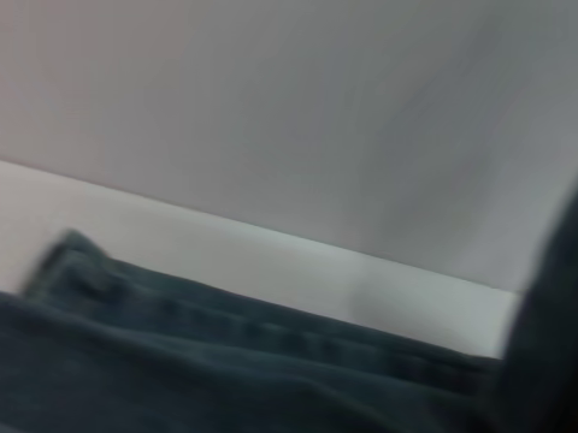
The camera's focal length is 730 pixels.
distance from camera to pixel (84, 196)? ~31.6 cm
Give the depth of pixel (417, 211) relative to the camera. ~34.8 cm
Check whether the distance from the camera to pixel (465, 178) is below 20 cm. no
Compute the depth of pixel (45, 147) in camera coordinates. ~30.8 cm
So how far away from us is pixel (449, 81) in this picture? ~30.5 cm
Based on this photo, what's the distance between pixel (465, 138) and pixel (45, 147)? ~18.2 cm
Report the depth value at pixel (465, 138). ~32.6 cm
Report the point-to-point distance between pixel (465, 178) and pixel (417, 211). ~2.7 cm
